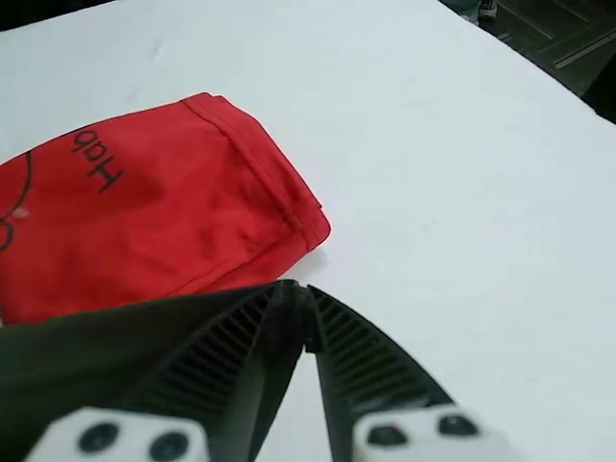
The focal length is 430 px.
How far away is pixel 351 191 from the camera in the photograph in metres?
0.282

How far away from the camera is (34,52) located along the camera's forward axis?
32.6 cm

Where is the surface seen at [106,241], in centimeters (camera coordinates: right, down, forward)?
(-10.8, 0.5, 22.2)

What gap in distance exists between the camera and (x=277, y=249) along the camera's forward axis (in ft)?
0.767

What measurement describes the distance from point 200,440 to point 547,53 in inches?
74.07

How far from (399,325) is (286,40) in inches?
9.79

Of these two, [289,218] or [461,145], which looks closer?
[289,218]

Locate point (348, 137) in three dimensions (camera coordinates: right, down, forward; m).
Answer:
(0.022, -0.067, 0.306)

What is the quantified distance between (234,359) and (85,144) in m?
0.207

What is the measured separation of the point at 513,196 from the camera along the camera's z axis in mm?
289

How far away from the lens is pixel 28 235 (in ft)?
0.745

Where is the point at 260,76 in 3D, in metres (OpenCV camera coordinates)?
(-0.044, -0.118, 0.331)

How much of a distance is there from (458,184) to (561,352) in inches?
4.65

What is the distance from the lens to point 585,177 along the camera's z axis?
0.301 meters

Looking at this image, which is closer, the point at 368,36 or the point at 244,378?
the point at 244,378

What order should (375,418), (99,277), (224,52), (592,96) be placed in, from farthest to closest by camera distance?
(592,96), (224,52), (99,277), (375,418)

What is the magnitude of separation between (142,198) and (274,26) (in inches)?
8.27

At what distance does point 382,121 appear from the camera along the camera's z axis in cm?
31.6

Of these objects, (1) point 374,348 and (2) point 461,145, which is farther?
(2) point 461,145

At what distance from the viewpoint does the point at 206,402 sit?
8.5cm

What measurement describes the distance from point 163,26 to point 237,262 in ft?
0.777

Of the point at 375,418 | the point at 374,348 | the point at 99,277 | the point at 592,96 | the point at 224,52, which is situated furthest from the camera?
the point at 592,96

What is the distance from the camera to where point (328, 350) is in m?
0.105
